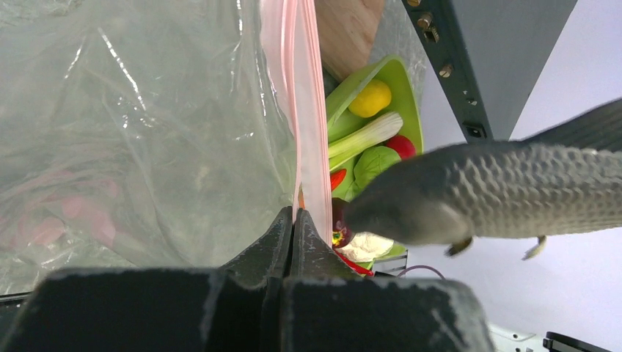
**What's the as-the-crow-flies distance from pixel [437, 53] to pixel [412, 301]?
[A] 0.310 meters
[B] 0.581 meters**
A

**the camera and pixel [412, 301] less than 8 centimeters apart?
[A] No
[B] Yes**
B

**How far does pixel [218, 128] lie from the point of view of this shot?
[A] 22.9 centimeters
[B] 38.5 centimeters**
B

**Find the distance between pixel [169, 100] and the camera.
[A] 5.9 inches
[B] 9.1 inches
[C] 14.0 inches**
C

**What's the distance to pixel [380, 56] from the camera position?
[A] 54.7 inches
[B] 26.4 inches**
B

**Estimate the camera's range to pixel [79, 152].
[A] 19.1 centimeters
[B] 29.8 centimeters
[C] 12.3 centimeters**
B

